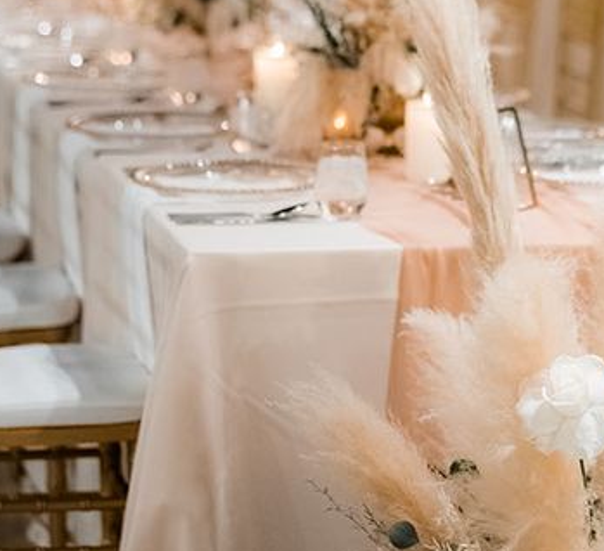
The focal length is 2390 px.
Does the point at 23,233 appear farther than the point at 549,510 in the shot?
Yes

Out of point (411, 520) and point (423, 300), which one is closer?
point (411, 520)

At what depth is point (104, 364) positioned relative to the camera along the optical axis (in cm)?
375

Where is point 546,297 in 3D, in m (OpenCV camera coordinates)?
(0.26, 0.02, 2.55)

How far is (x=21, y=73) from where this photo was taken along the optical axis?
17.5 ft

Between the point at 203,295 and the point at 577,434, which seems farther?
the point at 203,295

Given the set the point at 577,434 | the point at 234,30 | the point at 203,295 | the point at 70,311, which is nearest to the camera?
the point at 577,434

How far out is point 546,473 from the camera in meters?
2.55

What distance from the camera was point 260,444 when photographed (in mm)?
3257

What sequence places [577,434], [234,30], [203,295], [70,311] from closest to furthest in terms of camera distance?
[577,434]
[203,295]
[70,311]
[234,30]

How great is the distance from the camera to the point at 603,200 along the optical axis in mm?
2747

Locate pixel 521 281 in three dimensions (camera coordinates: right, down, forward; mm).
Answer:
(234, 6, 2546)

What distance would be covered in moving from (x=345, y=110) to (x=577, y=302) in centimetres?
100

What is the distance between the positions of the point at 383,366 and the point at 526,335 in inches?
30.0

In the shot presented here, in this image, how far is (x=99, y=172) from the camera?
13.4 feet

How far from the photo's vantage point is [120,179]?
13.0ft

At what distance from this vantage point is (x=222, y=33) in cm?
520

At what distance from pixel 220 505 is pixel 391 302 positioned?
362 millimetres

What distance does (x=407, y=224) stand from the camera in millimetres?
3445

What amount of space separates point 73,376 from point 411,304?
25.4 inches

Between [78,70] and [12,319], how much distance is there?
1.28 m

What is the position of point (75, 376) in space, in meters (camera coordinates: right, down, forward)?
(-0.35, 0.15, 3.67)

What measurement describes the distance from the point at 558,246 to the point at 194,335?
1.70 feet
